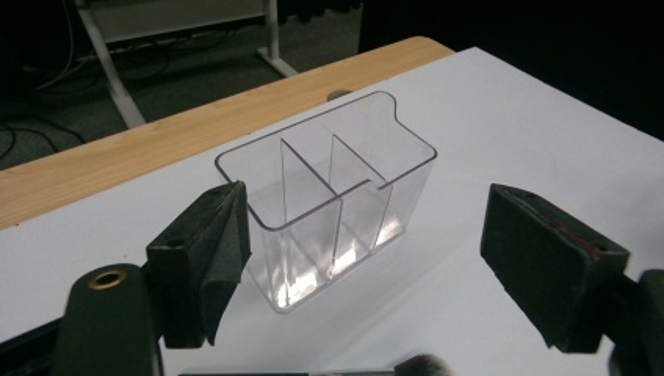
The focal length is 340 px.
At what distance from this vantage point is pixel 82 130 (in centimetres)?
130.2

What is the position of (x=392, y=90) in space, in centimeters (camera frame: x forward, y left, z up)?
(42.6, -7.5, 12.3)

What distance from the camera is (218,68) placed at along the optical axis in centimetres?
170.2

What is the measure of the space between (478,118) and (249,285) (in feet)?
1.052

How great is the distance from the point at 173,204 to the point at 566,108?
18.46 inches

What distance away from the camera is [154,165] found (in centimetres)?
33.8

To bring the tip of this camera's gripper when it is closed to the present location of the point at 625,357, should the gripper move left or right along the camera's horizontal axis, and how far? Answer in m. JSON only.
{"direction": "right", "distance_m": 0.041}

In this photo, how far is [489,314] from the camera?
0.797 feet

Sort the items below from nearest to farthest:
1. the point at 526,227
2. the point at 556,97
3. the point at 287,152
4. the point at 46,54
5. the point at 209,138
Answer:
the point at 526,227 → the point at 287,152 → the point at 209,138 → the point at 556,97 → the point at 46,54

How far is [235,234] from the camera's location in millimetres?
92

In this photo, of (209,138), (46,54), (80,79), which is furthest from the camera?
(80,79)

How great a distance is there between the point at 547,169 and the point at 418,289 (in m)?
0.210

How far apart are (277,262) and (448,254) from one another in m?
0.155

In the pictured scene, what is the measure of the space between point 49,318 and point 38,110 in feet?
5.162

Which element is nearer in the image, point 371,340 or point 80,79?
point 371,340

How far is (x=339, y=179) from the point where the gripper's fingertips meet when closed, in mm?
128

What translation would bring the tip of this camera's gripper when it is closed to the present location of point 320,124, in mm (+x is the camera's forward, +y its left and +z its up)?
(105, 17, 49)

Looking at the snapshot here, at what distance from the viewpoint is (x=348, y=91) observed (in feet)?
1.485

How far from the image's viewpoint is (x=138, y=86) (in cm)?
152.8

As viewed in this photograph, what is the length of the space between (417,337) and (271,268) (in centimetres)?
11.5

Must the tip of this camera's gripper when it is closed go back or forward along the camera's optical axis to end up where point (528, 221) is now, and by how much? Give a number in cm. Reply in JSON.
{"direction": "back", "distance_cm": 4.6}

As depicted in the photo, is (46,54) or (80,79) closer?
(46,54)

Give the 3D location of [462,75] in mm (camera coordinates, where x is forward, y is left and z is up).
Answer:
(463, -178, 154)

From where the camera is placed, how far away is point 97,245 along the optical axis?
255 mm

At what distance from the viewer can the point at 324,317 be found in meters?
0.232

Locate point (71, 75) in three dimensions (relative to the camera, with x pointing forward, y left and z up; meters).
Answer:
(1.534, 1.189, 0.512)
